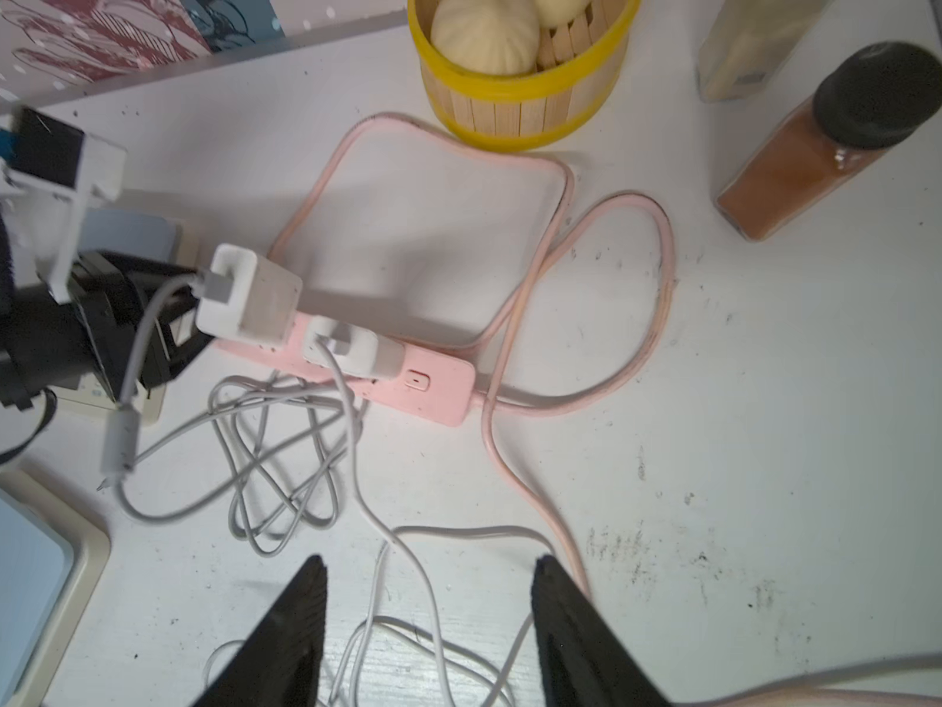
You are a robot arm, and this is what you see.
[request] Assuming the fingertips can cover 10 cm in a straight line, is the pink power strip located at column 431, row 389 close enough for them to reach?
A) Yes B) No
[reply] B
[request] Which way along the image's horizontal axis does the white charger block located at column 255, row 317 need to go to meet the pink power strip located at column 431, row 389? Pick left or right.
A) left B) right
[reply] B
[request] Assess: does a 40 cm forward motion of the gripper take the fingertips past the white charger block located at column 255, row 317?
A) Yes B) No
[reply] A
